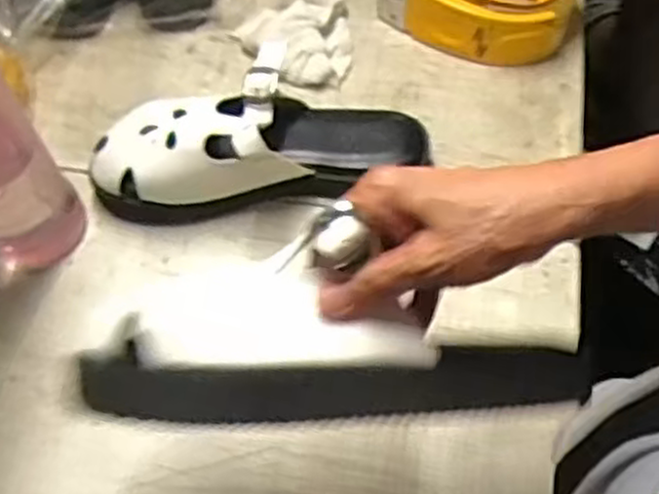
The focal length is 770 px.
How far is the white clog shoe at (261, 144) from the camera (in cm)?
58.8
